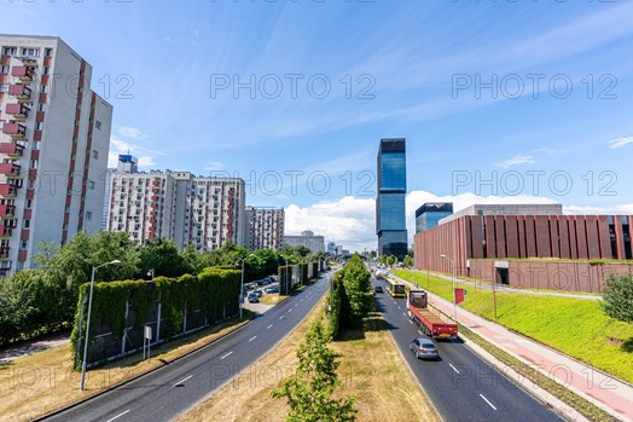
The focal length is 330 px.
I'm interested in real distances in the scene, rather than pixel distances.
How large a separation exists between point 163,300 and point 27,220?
111ft

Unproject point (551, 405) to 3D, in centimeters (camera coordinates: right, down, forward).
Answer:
(1263, 1044, 1674)

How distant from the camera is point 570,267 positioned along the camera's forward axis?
4222cm

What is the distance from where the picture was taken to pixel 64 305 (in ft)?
111

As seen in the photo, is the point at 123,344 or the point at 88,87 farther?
the point at 88,87

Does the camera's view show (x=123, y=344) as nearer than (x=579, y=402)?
No

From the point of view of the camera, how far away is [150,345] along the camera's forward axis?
29776 mm

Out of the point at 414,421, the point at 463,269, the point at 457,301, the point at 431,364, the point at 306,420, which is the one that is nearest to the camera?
the point at 306,420

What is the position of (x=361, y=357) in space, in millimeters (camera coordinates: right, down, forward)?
(3712, 11806, 25833)

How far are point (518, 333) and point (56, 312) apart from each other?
153 feet

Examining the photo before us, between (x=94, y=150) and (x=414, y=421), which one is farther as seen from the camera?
(x=94, y=150)

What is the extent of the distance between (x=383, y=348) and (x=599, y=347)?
16.5 metres

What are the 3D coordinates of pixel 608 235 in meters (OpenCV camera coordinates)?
(61.95, 5.20, 66.37)

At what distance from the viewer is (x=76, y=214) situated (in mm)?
57071

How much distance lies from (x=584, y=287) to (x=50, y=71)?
83800 mm

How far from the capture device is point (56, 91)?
53.4 m

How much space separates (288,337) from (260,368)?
918cm

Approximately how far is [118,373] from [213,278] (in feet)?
54.0

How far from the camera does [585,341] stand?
25.4m

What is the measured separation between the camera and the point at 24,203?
4932 centimetres

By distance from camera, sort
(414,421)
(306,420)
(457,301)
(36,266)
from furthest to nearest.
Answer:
(36,266) > (457,301) > (414,421) > (306,420)

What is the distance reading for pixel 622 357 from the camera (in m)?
21.7

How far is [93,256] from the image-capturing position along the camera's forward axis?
35479 mm
